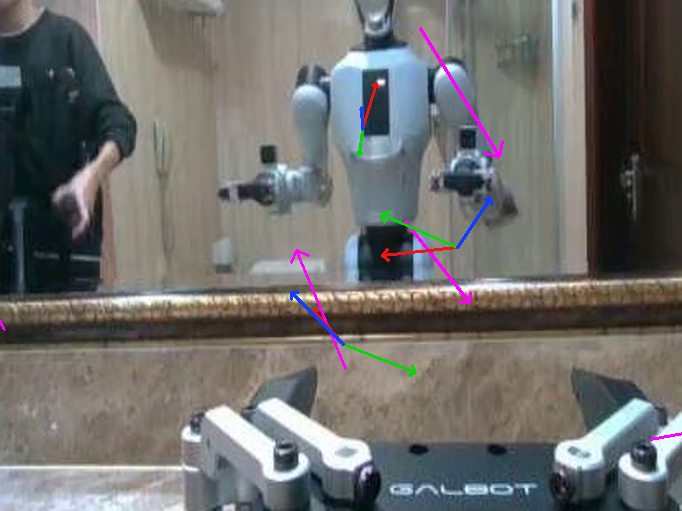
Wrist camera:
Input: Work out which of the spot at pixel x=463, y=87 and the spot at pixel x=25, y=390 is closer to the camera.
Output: The spot at pixel x=25, y=390 is closer to the camera.
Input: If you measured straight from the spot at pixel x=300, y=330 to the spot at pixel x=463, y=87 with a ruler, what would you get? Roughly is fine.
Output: It comes to 0.47 m.
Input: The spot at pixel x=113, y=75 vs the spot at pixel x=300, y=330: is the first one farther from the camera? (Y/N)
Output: Y
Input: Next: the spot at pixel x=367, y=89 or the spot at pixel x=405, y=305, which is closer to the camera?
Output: The spot at pixel x=405, y=305 is closer.
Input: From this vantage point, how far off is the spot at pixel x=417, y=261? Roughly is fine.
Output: Roughly 1.07 m from the viewpoint.
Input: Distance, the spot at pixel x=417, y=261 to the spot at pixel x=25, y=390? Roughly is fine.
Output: My estimate is 0.65 m.
